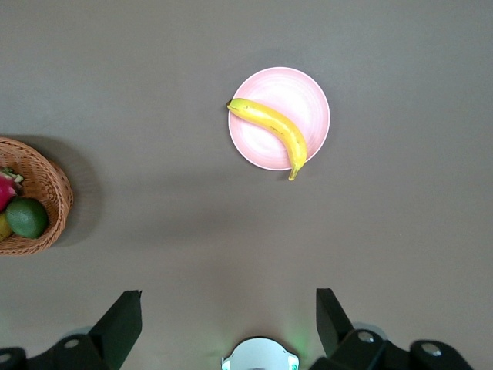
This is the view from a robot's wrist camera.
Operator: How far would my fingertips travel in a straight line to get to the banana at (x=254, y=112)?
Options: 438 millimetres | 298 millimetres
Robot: 438 millimetres
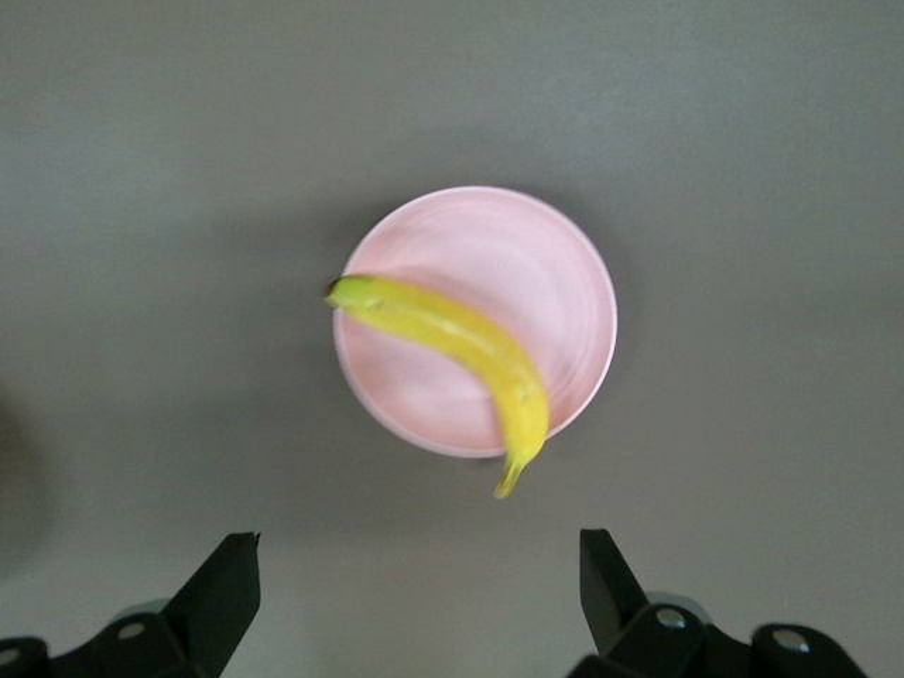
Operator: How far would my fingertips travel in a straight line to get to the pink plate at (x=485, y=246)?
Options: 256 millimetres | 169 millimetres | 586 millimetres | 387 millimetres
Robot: 256 millimetres
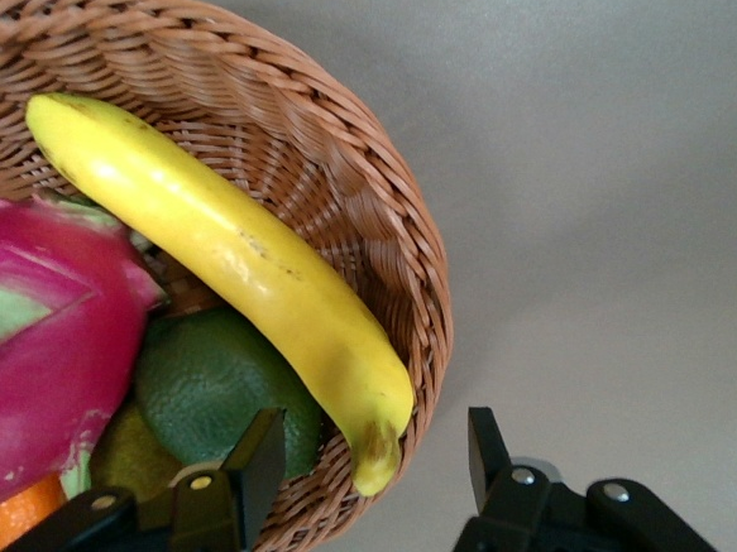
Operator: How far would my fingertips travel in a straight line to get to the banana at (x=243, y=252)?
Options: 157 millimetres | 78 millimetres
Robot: 78 millimetres
